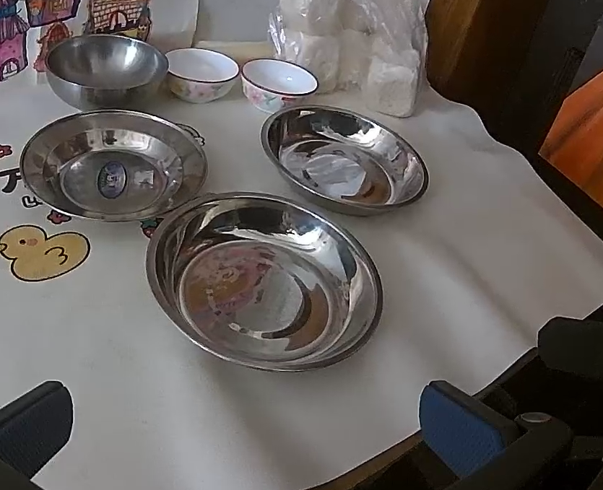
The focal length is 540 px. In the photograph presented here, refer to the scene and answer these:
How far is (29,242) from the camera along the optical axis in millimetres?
368

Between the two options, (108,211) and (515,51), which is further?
(515,51)

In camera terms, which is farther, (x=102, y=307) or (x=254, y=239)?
(x=254, y=239)

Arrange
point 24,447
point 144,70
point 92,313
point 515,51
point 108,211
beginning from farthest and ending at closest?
point 515,51 → point 144,70 → point 108,211 → point 92,313 → point 24,447

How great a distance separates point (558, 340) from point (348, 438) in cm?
18.5

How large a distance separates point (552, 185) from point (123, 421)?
84.6cm

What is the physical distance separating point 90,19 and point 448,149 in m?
0.440

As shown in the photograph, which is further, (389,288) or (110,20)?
(110,20)

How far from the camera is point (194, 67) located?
58.5 cm

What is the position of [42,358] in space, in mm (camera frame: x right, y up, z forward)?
(-160, -71, 305)

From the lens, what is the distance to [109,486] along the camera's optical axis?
0.261 meters

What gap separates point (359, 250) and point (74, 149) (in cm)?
26.4

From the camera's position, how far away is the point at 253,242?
423 millimetres

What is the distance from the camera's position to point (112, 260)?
38.0cm

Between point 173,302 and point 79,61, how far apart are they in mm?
309

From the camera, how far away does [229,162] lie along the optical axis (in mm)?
504

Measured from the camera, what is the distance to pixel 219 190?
0.471 metres

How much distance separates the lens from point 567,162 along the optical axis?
873 millimetres

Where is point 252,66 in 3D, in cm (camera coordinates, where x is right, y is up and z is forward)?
(-5.4, 20.6, 59.8)

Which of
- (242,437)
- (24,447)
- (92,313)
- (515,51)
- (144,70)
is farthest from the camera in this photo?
(515,51)

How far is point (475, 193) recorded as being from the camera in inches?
22.64

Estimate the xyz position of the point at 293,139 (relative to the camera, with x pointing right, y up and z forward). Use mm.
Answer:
(-7, 105, 531)

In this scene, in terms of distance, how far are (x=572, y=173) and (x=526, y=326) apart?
550 millimetres
